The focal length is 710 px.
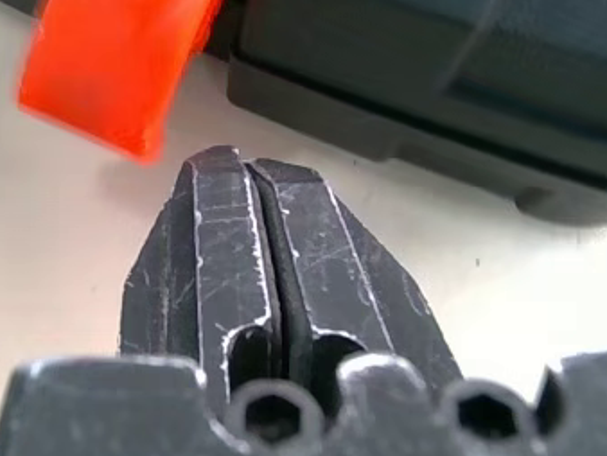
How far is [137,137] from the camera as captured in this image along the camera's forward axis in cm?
12.4

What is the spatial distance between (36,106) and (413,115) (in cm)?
7.1

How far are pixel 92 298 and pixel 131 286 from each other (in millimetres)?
90

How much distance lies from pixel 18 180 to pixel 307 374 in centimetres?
11.7

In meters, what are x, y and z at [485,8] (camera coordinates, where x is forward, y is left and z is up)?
(0.112, -0.028, 0.034)

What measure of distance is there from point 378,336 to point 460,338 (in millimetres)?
104

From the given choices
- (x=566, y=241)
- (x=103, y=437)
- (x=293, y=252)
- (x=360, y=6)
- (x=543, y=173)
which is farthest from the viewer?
(x=566, y=241)

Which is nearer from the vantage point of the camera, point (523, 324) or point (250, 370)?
point (250, 370)

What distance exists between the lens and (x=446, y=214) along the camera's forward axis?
6.74 inches

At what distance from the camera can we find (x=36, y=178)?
0.523ft

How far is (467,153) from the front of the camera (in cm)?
14.5

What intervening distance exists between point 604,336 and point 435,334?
0.12 m

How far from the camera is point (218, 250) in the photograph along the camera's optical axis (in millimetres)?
69

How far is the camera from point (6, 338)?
14.9cm

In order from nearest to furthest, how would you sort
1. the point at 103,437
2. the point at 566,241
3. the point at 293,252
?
1. the point at 103,437
2. the point at 293,252
3. the point at 566,241

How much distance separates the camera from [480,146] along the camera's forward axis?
141 millimetres

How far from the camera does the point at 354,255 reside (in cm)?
7.2

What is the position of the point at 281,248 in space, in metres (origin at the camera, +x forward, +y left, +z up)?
(0.072, 0.002, -0.002)

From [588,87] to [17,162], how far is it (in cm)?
11.9

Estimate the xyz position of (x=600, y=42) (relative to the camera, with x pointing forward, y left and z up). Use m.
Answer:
(0.114, -0.045, 0.029)

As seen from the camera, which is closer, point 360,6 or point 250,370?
point 250,370

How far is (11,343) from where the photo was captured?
0.487ft
